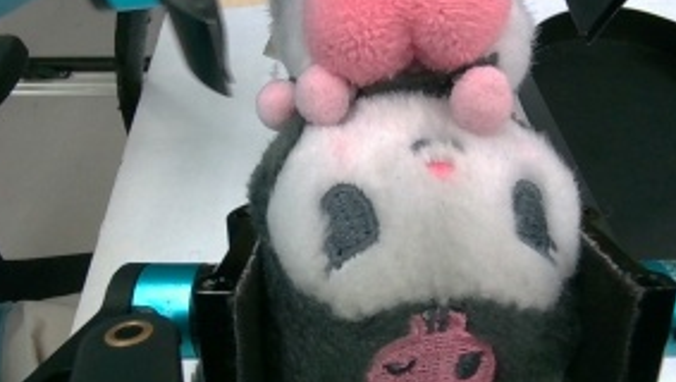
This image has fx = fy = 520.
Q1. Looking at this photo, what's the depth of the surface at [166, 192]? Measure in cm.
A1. ~34.5 cm

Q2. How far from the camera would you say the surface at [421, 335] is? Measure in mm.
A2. ~60 mm

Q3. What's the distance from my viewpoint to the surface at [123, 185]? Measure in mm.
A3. ~350 mm

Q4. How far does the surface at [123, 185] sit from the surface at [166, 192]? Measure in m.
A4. ~0.031 m

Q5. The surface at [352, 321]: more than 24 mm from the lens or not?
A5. yes

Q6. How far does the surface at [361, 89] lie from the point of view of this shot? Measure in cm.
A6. ~7.0 cm

